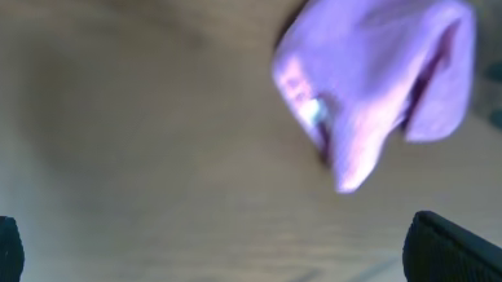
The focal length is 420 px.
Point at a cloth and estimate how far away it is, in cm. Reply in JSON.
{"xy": [373, 58], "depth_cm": 34.2}
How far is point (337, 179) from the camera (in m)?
0.339
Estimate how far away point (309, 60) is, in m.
0.344
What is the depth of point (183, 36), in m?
0.336
